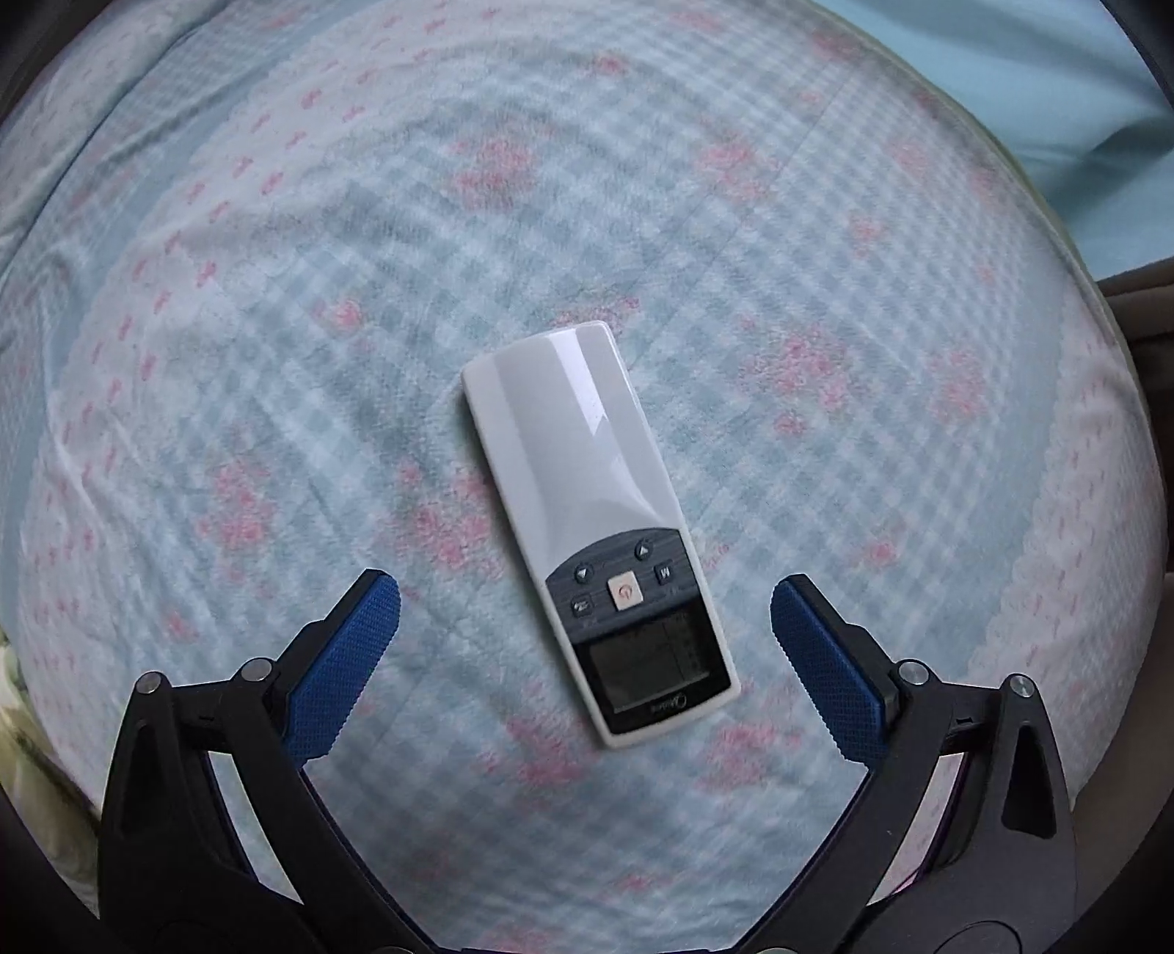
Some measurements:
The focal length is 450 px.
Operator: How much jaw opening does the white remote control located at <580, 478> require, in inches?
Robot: 2.2 inches
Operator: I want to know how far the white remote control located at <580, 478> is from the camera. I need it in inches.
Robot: 5.9 inches
